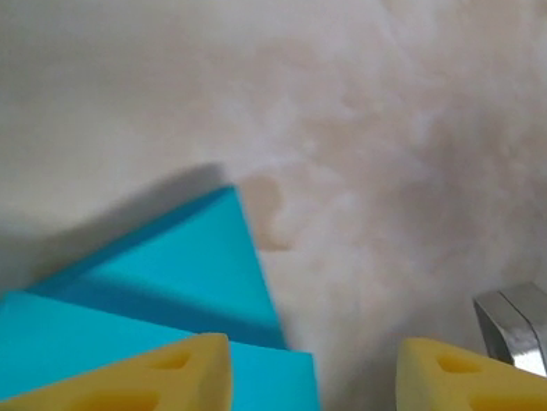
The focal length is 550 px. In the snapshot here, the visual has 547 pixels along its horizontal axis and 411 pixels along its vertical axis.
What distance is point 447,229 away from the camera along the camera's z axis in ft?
0.787

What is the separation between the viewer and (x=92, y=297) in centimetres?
13.6

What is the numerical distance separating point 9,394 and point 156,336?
35mm

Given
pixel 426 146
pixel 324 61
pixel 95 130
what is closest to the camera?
pixel 95 130

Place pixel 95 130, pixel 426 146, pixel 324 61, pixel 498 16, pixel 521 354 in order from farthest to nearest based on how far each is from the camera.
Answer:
pixel 498 16, pixel 426 146, pixel 324 61, pixel 521 354, pixel 95 130

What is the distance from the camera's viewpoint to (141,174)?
148mm

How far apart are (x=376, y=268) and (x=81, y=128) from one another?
123 millimetres

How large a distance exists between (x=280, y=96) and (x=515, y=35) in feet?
0.497

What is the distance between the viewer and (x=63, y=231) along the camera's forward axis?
138 millimetres

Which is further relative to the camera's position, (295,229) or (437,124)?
(437,124)

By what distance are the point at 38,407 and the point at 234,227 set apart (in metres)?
0.093

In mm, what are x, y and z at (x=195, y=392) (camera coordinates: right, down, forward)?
(-10, 24, 74)

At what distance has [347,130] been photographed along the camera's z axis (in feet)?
0.634

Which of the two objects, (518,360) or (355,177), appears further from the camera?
(355,177)

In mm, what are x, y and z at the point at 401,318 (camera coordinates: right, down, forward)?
(53, 46, 227)

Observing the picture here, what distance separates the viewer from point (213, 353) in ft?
0.279

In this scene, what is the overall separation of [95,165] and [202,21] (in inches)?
1.95

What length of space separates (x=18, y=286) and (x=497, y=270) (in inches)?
8.74

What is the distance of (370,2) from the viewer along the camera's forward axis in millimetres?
192

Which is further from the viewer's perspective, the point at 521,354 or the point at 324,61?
the point at 324,61

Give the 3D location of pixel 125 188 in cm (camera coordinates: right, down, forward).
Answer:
(-3.8, -0.5, 14.6)

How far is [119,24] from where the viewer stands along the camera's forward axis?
0.453 ft

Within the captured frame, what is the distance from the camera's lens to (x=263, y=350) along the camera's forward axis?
17.7cm
